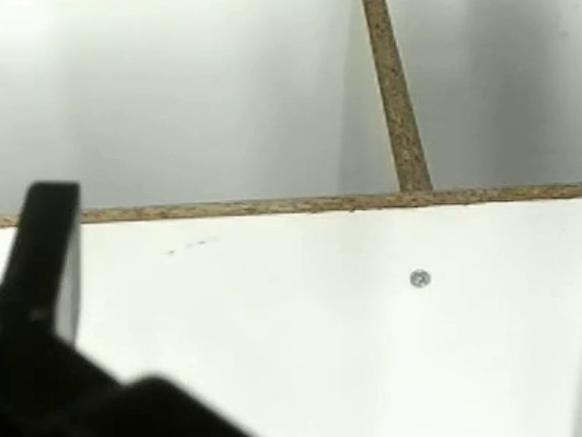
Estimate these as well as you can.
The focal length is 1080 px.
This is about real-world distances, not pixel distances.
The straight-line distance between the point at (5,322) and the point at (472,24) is 54.7 cm.
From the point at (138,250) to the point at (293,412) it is 9.1 cm.
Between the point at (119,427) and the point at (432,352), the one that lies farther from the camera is the point at (432,352).
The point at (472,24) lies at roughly 62.8 cm from the camera.
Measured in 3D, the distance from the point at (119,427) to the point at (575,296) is 34.2 cm.
